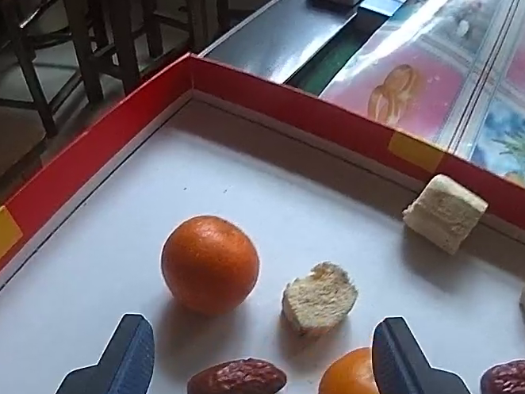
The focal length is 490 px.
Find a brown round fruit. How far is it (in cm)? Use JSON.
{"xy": [208, 254], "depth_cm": 15.9}
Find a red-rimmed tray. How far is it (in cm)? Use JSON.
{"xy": [317, 182], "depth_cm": 22.3}
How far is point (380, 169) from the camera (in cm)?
22.4
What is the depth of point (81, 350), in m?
0.168
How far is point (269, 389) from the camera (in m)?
0.149
